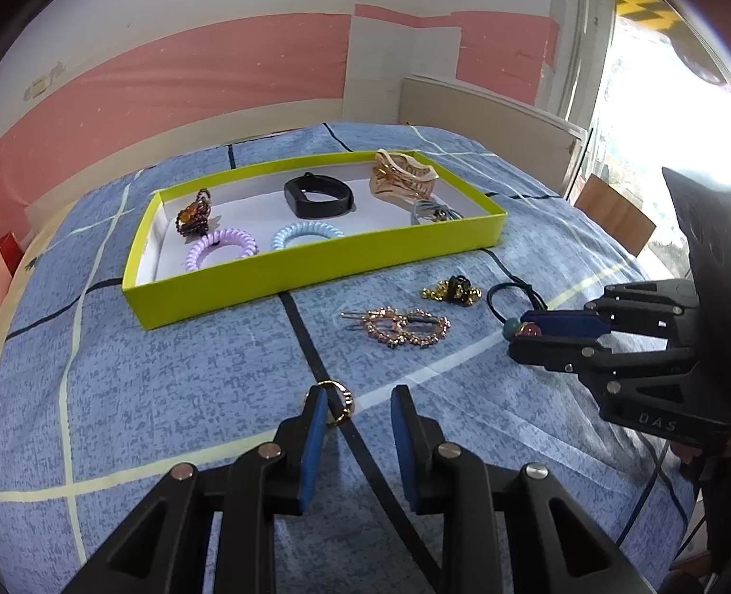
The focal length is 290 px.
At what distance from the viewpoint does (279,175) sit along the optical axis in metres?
0.262

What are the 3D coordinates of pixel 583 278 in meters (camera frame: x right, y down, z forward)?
(0.208, -0.022, 0.224)

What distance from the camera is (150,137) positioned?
0.879m

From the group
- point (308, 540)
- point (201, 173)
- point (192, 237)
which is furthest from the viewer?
point (201, 173)

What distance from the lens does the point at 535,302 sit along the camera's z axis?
7.43 inches

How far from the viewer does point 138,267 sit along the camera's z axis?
0.491ft

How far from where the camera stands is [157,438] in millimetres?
101

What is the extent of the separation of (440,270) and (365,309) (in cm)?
6.7

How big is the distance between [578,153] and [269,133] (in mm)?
1247

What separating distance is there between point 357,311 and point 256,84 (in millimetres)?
1317

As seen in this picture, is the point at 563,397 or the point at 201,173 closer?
the point at 563,397

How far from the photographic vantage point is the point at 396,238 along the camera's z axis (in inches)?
7.06

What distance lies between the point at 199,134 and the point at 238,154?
40.43 inches

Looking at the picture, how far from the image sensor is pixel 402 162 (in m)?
0.278

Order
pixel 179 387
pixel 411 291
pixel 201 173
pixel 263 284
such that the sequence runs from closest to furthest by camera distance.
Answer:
pixel 179 387 < pixel 263 284 < pixel 411 291 < pixel 201 173

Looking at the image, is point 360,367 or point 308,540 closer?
point 308,540

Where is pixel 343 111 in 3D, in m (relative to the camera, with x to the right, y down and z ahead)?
(-0.099, -0.905, 1.224)

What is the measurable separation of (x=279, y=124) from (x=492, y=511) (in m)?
1.455

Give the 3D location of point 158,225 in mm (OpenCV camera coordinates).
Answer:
(-180, -67, 206)

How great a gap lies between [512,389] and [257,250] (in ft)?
0.602

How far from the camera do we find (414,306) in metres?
0.176

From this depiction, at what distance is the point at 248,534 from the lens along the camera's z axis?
0.141 ft

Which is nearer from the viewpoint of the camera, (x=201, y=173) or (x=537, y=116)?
(x=201, y=173)
